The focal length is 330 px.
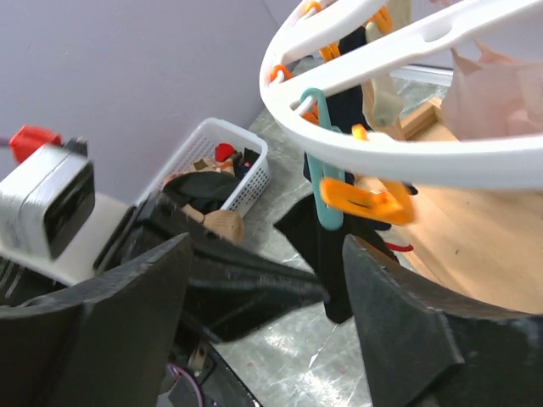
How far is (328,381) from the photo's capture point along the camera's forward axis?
531mm

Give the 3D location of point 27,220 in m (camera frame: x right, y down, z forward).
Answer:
(-0.109, 0.008, 0.144)

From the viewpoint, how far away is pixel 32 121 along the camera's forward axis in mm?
634

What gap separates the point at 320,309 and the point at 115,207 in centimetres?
46.8

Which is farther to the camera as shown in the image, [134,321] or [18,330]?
[134,321]

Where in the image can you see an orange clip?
(364,200)

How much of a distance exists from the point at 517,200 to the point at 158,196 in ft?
1.79

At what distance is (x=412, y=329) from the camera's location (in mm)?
69

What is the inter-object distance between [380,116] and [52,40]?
2.054 feet

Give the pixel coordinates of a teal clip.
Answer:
(320,192)

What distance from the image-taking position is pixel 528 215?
0.50 meters

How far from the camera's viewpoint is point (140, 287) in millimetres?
95

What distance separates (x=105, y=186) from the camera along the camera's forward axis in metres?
0.77

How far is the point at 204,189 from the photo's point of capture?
703 millimetres

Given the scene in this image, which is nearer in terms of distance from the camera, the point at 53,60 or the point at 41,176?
the point at 41,176

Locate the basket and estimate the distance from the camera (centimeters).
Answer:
(212, 141), 86.9 centimeters

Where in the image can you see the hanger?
(372,161)

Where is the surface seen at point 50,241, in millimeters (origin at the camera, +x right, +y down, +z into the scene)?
(-104, 18, 150)

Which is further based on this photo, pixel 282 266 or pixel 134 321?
pixel 282 266

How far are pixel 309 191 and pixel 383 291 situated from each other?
0.64 meters

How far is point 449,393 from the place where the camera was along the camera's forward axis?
0.06 meters

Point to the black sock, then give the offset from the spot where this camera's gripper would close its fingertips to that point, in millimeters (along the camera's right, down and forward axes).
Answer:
(327, 253), offset (35, 14, 55)
